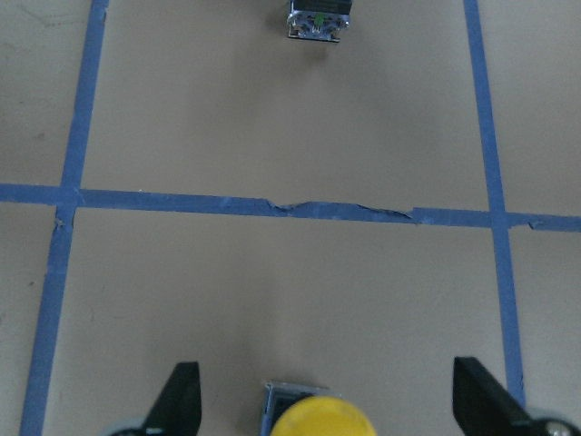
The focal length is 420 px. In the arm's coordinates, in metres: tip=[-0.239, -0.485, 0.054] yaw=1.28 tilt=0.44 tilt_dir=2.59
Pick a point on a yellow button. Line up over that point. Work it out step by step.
Yellow button: pixel (318, 415)
Spot straight below the gripper: (303, 366)
Gap right in the picture ~ 0.003 m
Gap up in the picture ~ -0.020 m
Picture right, in the arm's axes = (cos(yaw), sin(yaw)) = (cos(1.28), sin(1.28)) = (0.287, 0.958)
Picture up, in the arm's axes = (-sin(yaw), cos(yaw)) = (-0.958, 0.287)
Move = gap right * picture right + gap up * picture up = 0.003 * (0.287, 0.958) + (-0.020) * (-0.958, 0.287) = (0.020, -0.003) m
Target = tip + move = (-0.239, -0.485) + (0.020, -0.003) = (-0.219, -0.488) m
Length of the move = sqrt(0.020**2 + (-0.003)**2) = 0.02022 m
Lined up to begin with (within 0.02 m)? 0.02022 >= 0.02, so no
